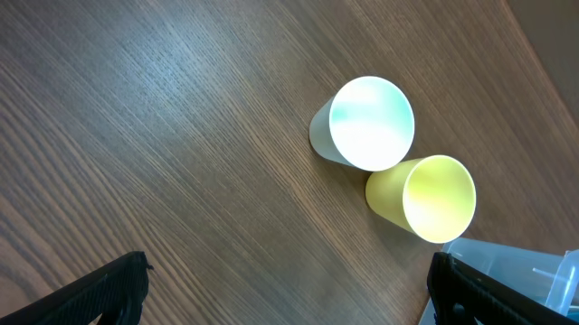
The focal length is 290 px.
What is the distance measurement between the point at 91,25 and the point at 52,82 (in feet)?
0.202

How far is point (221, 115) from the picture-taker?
0.948 feet

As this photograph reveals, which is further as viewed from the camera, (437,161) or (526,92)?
(526,92)

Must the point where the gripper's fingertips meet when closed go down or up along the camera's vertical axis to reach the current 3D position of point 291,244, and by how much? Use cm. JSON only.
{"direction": "down", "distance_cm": 5.1}

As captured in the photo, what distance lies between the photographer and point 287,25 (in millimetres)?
307

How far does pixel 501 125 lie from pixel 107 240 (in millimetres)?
470

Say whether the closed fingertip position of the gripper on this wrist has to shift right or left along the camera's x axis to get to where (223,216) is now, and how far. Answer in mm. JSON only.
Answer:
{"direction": "left", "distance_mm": 65}

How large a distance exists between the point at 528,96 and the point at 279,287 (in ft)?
1.338

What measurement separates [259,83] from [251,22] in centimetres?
6.3

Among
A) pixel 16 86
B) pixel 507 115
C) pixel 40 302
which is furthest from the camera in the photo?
pixel 507 115

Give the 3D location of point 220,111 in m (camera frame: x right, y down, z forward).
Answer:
(-0.069, -0.051, 0.289)

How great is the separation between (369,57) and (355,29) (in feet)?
0.114

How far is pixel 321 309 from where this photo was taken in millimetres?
313

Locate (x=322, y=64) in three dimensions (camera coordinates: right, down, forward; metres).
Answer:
(0.035, -0.106, 0.317)

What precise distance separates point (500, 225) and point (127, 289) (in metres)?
0.435

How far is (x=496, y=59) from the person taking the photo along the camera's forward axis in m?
0.377

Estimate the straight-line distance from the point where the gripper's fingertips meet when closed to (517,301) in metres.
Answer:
0.060

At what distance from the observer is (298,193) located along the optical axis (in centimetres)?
30.8

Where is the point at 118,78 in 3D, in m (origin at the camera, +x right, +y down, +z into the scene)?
(-0.157, -0.078, 0.266)

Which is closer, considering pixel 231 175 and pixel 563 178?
pixel 231 175

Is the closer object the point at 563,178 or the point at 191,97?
the point at 191,97

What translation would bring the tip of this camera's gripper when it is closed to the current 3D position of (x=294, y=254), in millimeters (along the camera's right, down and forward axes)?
(6, 62, 211)

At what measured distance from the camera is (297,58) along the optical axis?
310mm

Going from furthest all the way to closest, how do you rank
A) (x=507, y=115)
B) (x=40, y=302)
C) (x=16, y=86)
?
(x=507, y=115) → (x=16, y=86) → (x=40, y=302)

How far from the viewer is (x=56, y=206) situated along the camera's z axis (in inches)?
9.93

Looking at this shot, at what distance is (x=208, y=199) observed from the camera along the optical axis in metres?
0.285

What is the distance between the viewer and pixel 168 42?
0.277m
